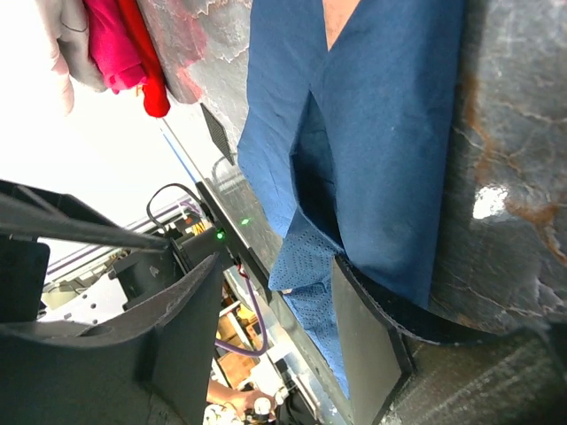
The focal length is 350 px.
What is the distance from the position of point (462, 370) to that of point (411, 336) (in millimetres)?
14

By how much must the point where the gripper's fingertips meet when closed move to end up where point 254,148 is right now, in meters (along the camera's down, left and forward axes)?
(-0.055, 0.012, 0.032)

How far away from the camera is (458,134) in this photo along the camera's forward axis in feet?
0.228

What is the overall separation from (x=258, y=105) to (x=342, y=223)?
68 millimetres

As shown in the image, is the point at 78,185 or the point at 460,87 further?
the point at 78,185

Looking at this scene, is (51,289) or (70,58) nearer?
(70,58)

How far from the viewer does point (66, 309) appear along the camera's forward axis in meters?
0.395

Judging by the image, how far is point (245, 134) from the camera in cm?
17.9

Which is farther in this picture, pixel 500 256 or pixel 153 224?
pixel 153 224

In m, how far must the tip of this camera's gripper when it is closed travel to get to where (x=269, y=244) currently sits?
0.148

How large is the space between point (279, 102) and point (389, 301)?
80 millimetres

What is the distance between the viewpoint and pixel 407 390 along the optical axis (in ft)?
0.208

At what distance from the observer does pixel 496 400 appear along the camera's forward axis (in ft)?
0.140

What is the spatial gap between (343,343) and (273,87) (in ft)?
0.318

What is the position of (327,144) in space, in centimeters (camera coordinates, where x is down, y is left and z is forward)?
(-2.1, -1.4, 10.7)

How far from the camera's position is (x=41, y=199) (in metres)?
0.157

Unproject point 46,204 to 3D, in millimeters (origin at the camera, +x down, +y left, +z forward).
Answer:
(-4, 104, 152)

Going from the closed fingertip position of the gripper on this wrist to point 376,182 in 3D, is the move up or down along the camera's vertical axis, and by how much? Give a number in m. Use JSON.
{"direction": "up", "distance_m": 0.028}

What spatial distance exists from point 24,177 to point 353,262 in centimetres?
64.6

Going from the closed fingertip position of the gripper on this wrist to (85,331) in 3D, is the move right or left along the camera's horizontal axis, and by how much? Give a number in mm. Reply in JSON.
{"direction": "left", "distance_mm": 39}

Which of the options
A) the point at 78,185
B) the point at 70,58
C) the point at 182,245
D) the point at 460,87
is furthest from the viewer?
the point at 78,185

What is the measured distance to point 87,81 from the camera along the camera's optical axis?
0.350 m

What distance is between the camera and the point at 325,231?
0.413ft

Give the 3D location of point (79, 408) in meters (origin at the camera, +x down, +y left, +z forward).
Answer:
(0.028, 0.029, 0.050)

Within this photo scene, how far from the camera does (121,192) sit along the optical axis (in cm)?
70.7

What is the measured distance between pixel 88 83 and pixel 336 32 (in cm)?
36.4

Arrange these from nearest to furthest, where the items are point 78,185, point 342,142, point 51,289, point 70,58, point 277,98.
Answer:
point 342,142 → point 277,98 → point 70,58 → point 78,185 → point 51,289
